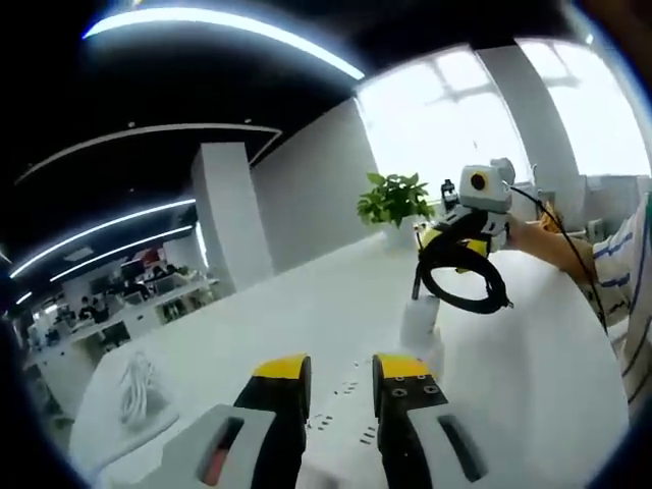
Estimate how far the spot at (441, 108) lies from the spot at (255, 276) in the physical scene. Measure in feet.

roughly 10.0 feet

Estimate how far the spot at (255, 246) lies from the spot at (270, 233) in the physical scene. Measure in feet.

roughly 3.4 feet

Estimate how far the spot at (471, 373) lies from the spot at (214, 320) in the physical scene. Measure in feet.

roughly 2.3 feet

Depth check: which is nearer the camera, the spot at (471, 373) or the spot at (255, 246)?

the spot at (471, 373)

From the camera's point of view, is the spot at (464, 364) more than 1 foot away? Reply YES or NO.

NO.

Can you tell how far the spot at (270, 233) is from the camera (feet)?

About 12.3 feet from the camera.

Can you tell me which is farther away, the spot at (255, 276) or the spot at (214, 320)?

The spot at (255, 276) is further away.

